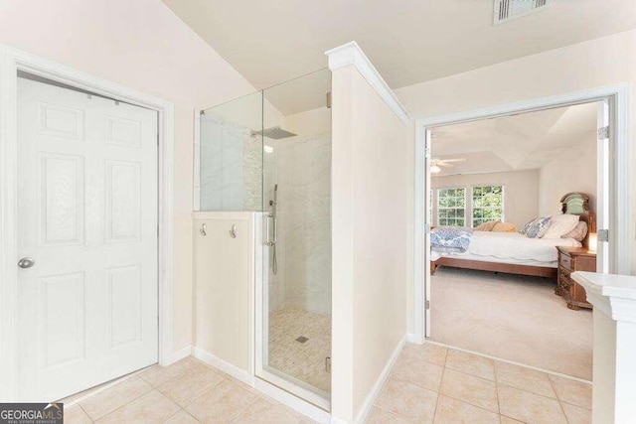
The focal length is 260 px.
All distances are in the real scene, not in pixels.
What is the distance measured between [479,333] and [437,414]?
1.40 meters

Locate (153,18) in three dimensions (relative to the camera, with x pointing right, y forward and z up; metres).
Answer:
(-1.26, 2.00, 1.49)

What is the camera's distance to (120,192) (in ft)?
6.29

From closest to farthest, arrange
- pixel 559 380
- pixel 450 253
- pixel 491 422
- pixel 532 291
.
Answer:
pixel 491 422, pixel 559 380, pixel 532 291, pixel 450 253

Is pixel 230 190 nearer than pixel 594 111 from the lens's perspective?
Yes

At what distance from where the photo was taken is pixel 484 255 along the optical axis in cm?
446

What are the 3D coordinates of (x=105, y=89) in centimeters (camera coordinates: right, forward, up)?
(-143, 176, 83)

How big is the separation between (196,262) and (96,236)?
70 cm

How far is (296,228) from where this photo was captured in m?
2.31

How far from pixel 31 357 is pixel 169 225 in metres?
1.07

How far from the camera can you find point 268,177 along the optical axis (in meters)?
2.21

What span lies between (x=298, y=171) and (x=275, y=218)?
505mm

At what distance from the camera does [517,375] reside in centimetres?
196

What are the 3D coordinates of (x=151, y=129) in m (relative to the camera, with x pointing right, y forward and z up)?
(-1.31, 2.05, 0.65)

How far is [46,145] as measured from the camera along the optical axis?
5.27ft

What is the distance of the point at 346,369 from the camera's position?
1429mm

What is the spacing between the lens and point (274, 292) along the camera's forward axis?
7.22ft

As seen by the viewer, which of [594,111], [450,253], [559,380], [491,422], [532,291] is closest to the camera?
[491,422]

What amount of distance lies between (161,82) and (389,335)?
266 centimetres

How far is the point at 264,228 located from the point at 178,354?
130cm

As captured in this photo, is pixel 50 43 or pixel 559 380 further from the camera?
pixel 559 380

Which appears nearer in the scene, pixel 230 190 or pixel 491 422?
pixel 491 422

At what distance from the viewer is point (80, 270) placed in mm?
1745
